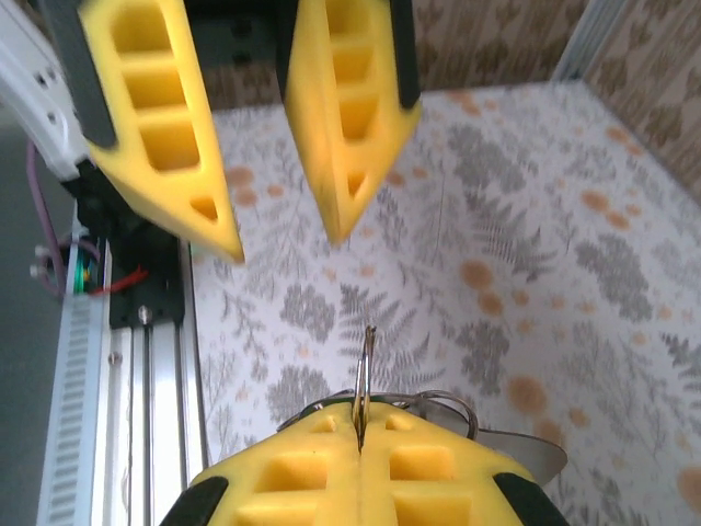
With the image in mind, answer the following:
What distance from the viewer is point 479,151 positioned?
0.641 m

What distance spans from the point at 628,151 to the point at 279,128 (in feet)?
1.802

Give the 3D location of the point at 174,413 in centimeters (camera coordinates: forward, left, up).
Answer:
(39.1, 16.5, -13.9)

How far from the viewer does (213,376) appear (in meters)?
0.414

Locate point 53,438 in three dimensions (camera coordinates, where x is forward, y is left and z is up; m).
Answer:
(0.370, 0.263, -0.154)

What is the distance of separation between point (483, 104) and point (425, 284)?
0.386m

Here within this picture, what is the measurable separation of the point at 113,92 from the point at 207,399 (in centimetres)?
36.6

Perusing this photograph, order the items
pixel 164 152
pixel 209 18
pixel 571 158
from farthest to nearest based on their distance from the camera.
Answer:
pixel 571 158
pixel 209 18
pixel 164 152

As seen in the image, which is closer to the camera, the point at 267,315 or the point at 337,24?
the point at 337,24

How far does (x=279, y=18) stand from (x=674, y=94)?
30.68 inches

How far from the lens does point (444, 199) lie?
576 millimetres

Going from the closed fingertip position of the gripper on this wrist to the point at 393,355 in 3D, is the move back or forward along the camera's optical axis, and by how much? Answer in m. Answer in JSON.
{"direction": "forward", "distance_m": 0.349}

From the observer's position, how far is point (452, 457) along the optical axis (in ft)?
0.225

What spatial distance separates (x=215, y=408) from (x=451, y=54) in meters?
0.686

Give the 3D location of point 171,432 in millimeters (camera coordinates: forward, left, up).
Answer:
(382, 164, -152)

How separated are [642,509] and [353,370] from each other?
0.287m

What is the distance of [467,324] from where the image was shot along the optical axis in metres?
0.471

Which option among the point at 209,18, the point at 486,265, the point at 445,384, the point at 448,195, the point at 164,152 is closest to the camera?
the point at 164,152

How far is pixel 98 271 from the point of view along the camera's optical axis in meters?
0.471

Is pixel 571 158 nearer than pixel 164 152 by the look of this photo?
No

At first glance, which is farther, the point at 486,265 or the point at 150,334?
the point at 486,265

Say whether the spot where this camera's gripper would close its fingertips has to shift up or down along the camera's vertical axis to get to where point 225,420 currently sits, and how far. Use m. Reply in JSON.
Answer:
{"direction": "down", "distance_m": 0.109}

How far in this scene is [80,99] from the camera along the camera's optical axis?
0.085 metres

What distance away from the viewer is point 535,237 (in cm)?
55.3

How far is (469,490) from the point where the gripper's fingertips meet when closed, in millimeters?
38

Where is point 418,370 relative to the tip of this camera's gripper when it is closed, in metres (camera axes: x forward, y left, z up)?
(0.342, -0.065, -0.075)

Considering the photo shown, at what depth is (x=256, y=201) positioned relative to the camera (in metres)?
0.547
